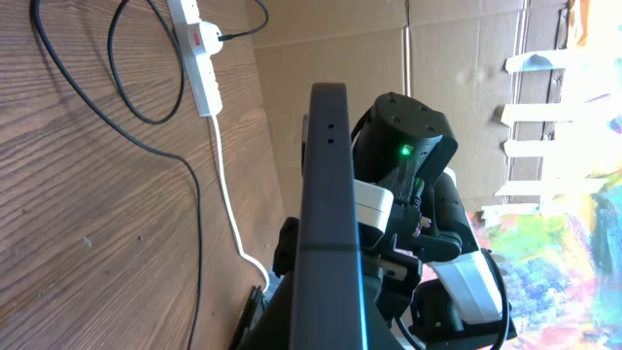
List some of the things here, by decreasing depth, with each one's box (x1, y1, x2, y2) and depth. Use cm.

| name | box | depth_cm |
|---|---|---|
| colorful painting | [471, 150, 622, 349] | 110.6 |
| brown cardboard sheet | [253, 0, 564, 216] | 87.4 |
| white power plug | [168, 0, 223, 117] | 49.9 |

